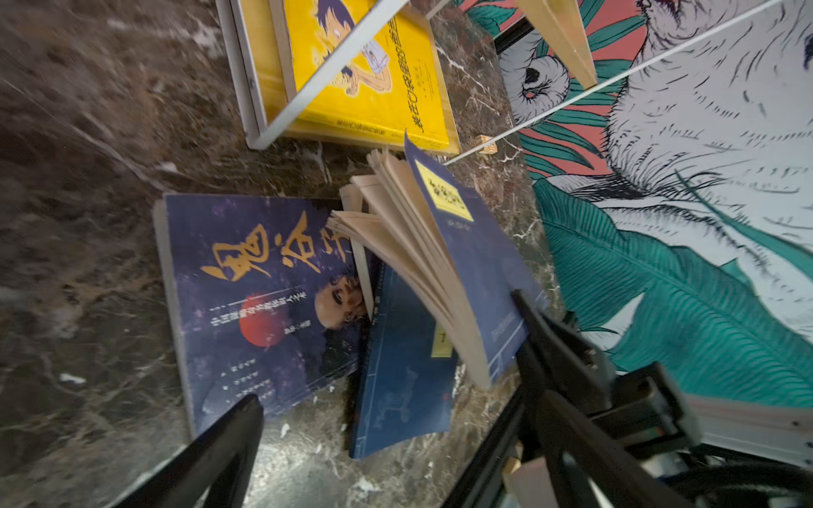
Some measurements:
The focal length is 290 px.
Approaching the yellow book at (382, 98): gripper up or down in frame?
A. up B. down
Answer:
A
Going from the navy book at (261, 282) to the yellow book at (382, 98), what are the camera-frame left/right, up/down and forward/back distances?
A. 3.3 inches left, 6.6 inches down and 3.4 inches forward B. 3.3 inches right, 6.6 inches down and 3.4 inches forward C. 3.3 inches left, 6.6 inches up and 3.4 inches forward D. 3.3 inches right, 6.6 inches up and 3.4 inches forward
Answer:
D
